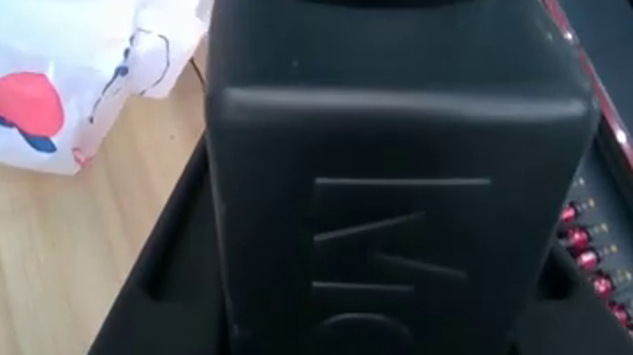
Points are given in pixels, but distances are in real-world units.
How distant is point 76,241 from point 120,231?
39mm

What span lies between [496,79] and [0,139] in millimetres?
188

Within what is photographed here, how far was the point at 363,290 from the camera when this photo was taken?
0.202 feet

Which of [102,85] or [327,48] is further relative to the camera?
[102,85]

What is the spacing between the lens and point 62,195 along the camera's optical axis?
0.254 m

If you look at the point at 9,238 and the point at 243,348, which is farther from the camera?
the point at 9,238

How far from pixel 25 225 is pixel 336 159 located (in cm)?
21.0

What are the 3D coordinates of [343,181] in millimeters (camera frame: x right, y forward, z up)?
(2, 52, 0)

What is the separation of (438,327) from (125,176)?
28.0 centimetres

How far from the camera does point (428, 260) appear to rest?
0.059 metres

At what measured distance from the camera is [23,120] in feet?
0.639

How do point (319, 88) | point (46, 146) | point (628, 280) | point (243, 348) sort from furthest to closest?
point (628, 280) → point (46, 146) → point (243, 348) → point (319, 88)

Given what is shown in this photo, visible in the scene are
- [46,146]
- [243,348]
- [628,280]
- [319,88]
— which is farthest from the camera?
[628,280]

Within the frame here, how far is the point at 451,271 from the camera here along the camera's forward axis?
0.196 feet

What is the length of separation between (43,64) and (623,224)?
2077 mm

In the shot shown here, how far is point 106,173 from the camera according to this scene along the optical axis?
29.9 cm

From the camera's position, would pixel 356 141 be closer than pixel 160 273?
Yes

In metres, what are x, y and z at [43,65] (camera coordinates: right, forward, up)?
(-0.096, 0.195, 0.039)

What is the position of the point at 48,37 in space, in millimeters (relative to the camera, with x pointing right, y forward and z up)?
(-96, 199, 50)

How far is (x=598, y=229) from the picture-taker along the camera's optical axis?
1888 millimetres

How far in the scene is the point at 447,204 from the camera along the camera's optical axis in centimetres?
5.4

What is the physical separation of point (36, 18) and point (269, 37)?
0.180m

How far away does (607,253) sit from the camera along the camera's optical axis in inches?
73.71
